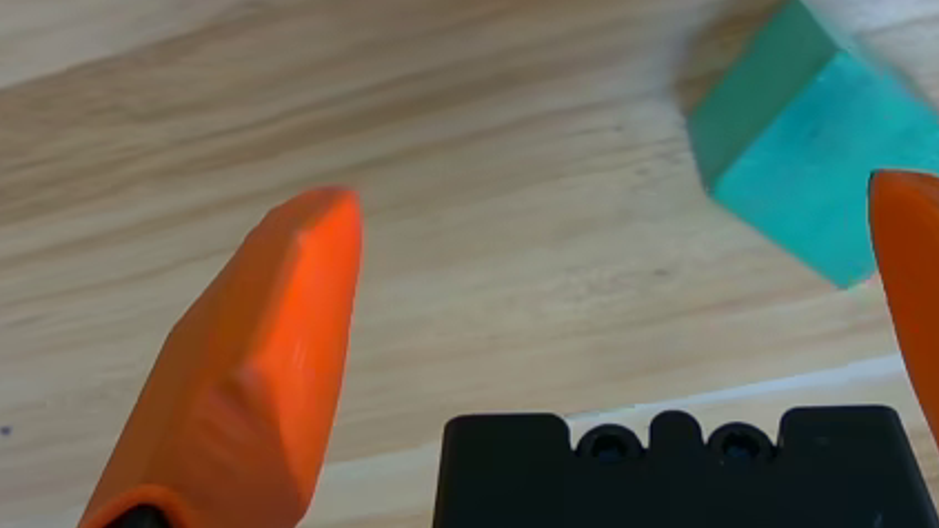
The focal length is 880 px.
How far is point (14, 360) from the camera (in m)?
0.258
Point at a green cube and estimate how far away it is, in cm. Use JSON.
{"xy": [809, 116], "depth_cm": 17.0}
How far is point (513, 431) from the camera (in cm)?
7.2
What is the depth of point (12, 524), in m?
0.290
